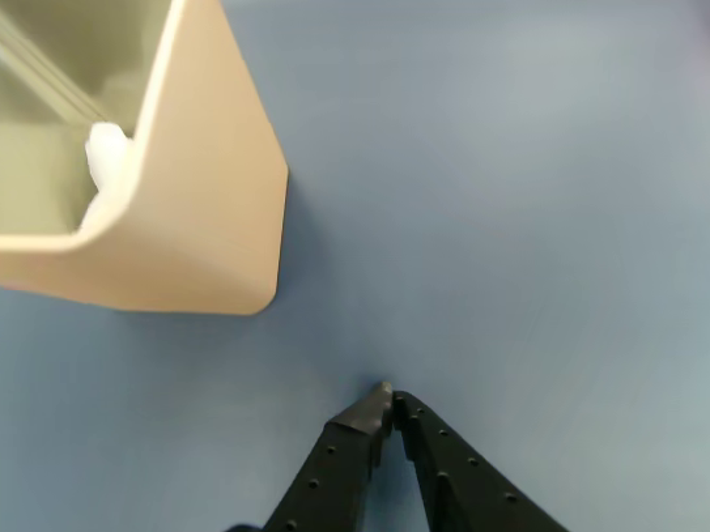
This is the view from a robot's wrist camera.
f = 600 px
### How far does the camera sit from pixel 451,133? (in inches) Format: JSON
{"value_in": 6.8}

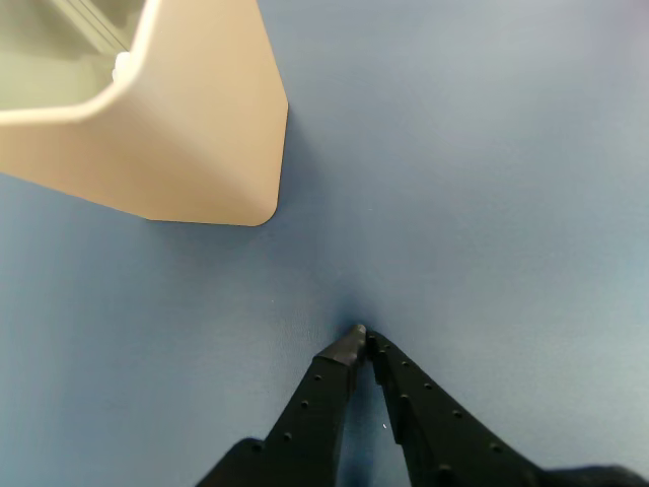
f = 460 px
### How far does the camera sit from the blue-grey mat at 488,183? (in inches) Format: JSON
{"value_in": 5.6}

